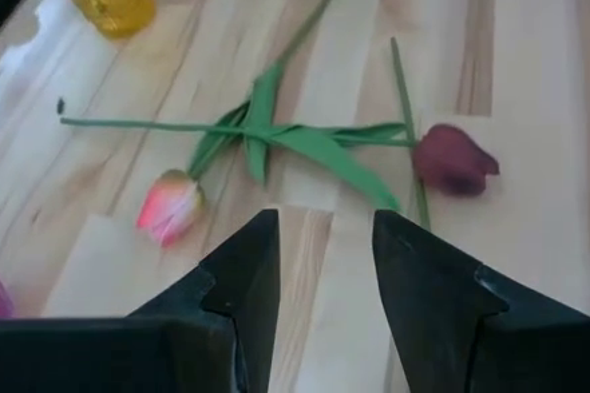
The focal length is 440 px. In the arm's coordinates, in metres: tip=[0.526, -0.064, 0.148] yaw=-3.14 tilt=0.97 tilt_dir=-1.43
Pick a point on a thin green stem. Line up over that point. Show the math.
Thin green stem: pixel (394, 43)
Spot straight below the gripper: (362, 349)
Gap right in the image ≈ 0.044 m
Gap up in the image ≈ 0.209 m
Image right, in the arm's axes = (cos(yaw), sin(yaw)) = (cos(-3.14), sin(-3.14)) = (-1.000, -0.002)
Image up, in the arm's axes = (-sin(yaw), cos(yaw)) = (0.002, -1.000)
Move = gap right · image right + gap up · image up = 0.044 · (-1.000, -0.002) + 0.209 · (0.002, -1.000) = (-0.044, -0.209) m
Goal = tip + move = (0.526, -0.064) + (-0.044, -0.209) = (0.482, -0.273) m
Length of the move = √((-0.044)² + (-0.209)²) = 0.214 m
Lined up before the move (within 0.02 m)? 0.214 ≥ 0.02, so no
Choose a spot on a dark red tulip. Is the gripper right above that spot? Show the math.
Dark red tulip: pixel (452, 165)
Spot straight below the gripper: (362, 349)
Gap right in the image ≈ 0.060 m
Gap up in the image ≈ 0.087 m
Image right, in the arm's axes = (cos(yaw), sin(yaw)) = (cos(-3.14), sin(-3.14)) = (-1.000, -0.002)
Image up, in the arm's axes = (-sin(yaw), cos(yaw)) = (0.002, -1.000)
Move = gap right · image right + gap up · image up = 0.060 · (-1.000, -0.002) + 0.087 · (0.002, -1.000) = (-0.060, -0.087) m
Goal = tip + move = (0.526, -0.064) + (-0.060, -0.087) = (0.466, -0.151) m
Length of the move = √((-0.060)² + (-0.087)²) = 0.106 m
Lined up (within 0.02 m)? 0.106 ≥ 0.02, so no
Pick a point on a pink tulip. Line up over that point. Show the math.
Pink tulip: pixel (173, 205)
Spot straight below the gripper: (362, 349)
Gap right in the image ≈ -0.105 m
Gap up in the image ≈ 0.081 m
Image right, in the arm's axes = (cos(yaw), sin(yaw)) = (cos(-3.14), sin(-3.14)) = (-1.000, -0.002)
Image up, in the arm's axes = (-sin(yaw), cos(yaw)) = (0.002, -1.000)
Move = gap right · image right + gap up · image up = -0.105 · (-1.000, -0.002) + 0.081 · (0.002, -1.000) = (0.105, -0.081) m
Goal = tip + move = (0.526, -0.064) + (0.105, -0.081) = (0.631, -0.145) m
Length of the move = √(0.105² + (-0.081)²) = 0.133 m
Lined up before the move (within 0.02 m)? 0.133 ≥ 0.02, so no
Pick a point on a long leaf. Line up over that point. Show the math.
Long leaf: pixel (307, 141)
Spot straight below the gripper: (362, 349)
Gap right in the image ≈ -0.023 m
Gap up in the image ≈ 0.124 m
Image right, in the arm's axes = (cos(yaw), sin(yaw)) = (cos(-3.14), sin(-3.14)) = (-1.000, -0.002)
Image up, in the arm's axes = (-sin(yaw), cos(yaw)) = (0.002, -1.000)
Move = gap right · image right + gap up · image up = -0.023 · (-1.000, -0.002) + 0.124 · (0.002, -1.000) = (0.023, -0.124) m
Goal = tip + move = (0.526, -0.064) + (0.023, -0.124) = (0.549, -0.188) m
Length of the move = √(0.023² + (-0.124)²) = 0.126 m
Lined up before the move (within 0.02 m)? 0.126 ≥ 0.02, so no
